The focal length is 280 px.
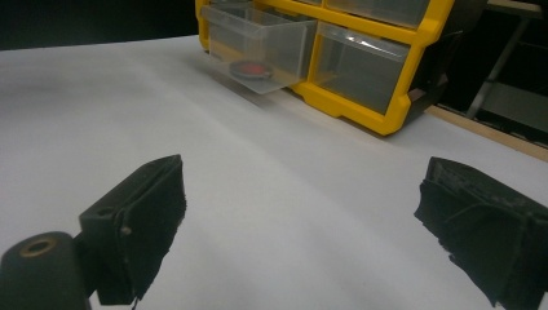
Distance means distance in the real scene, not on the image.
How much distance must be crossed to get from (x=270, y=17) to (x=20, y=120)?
318 millimetres

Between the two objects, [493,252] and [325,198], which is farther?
[325,198]

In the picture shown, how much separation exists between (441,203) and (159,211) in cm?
7.7

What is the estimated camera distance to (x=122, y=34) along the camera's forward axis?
0.540 meters

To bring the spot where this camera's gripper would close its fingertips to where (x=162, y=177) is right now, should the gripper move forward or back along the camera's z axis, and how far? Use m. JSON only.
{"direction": "back", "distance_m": 0.035}

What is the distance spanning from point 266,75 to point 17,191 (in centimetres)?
25.5

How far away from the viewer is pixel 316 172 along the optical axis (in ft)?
0.891

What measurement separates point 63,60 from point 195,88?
0.221 m

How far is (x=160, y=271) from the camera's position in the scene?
174 millimetres

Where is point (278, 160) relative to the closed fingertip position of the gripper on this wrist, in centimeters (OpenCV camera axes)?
(-0.4, 0.0, 16.8)

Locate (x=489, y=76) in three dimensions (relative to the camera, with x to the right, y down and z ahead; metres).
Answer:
(1.033, -0.372, 1.335)

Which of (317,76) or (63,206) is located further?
(317,76)

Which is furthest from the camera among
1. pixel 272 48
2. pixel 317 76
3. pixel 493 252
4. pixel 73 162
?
pixel 317 76

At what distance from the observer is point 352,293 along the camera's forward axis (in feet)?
0.576

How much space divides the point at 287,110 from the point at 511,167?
267 millimetres

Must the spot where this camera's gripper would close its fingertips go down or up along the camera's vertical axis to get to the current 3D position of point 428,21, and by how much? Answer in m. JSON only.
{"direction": "up", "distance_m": 0.130}

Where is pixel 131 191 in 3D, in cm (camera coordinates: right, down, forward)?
(-3.5, 0.9, 6.9)

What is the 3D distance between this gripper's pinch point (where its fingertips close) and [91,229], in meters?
0.072

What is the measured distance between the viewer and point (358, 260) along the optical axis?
19.6 centimetres

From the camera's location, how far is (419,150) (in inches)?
12.84

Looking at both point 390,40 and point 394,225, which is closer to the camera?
point 394,225

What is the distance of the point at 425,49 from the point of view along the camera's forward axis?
27.9 cm

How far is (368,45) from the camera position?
0.303 meters

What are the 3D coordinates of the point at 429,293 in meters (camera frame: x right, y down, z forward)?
(0.101, 0.091, 0.181)

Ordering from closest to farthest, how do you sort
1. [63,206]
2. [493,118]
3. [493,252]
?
[493,252] → [63,206] → [493,118]

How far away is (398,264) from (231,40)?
298 mm

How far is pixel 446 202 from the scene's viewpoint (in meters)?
0.076
